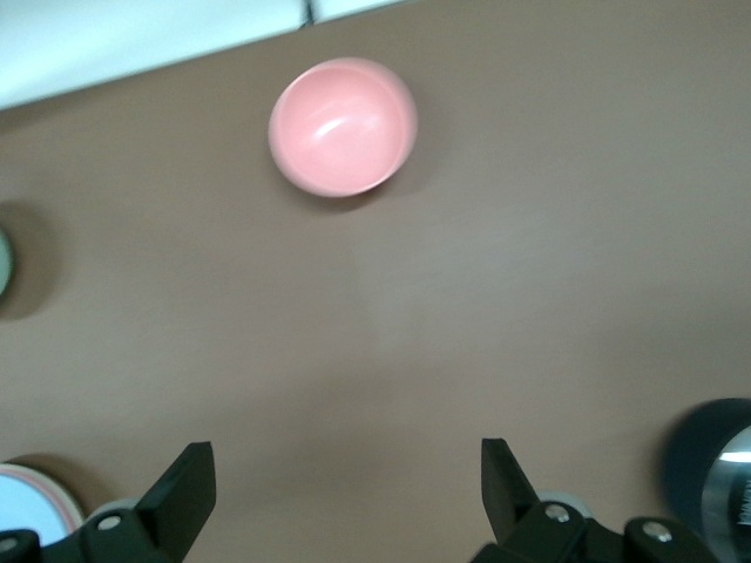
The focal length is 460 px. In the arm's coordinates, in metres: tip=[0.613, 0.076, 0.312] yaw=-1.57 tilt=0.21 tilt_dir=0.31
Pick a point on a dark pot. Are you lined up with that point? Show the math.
Dark pot: pixel (716, 470)
Where the gripper would land: (386, 365)
Error right in the image ≈ 0.272 m
Error up in the image ≈ -0.080 m
Image right, in the arm's axes = (cos(yaw), sin(yaw)) = (cos(-1.57), sin(-1.57)) = (0.001, -1.000)
Image up, in the arm's axes = (-sin(yaw), cos(yaw)) = (1.000, 0.001)
Move = error right × image right + error up × image up = 0.272 × (0.001, -1.000) + (-0.080) × (1.000, 0.001) = (-0.080, -0.272) m
New position = tip + move = (0.613, 0.076) + (-0.080, -0.272) = (0.533, -0.196) m
Length of the move = √((-0.080)² + (-0.272)²) = 0.284 m
Lined up (within 0.02 m)? 0.284 ≥ 0.02, so no
